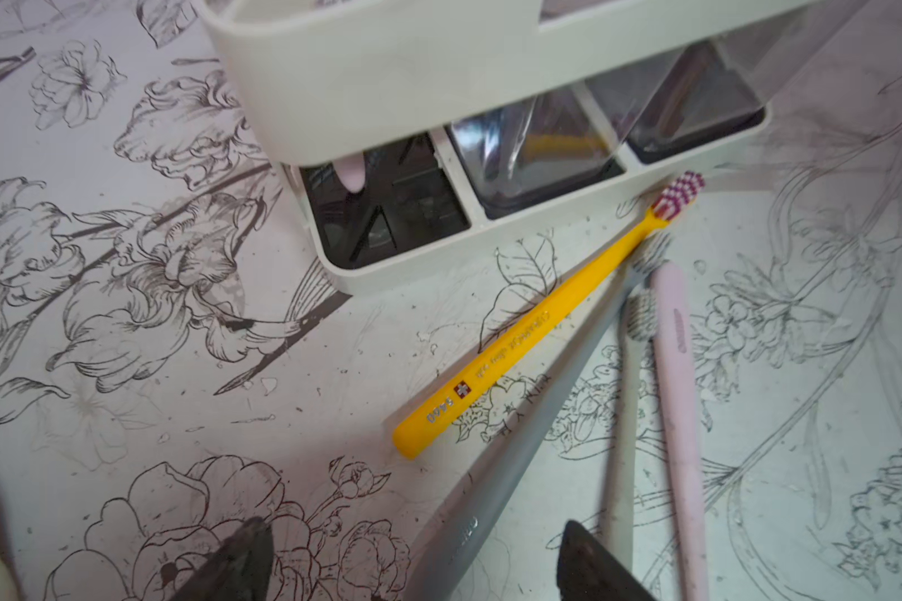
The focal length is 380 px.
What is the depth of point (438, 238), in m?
0.170
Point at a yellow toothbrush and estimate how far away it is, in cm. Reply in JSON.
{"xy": [430, 419], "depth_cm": 15.0}
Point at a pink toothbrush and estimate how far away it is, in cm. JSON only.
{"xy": [676, 375], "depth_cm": 15.5}
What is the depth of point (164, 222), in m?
0.192
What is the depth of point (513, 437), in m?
0.153
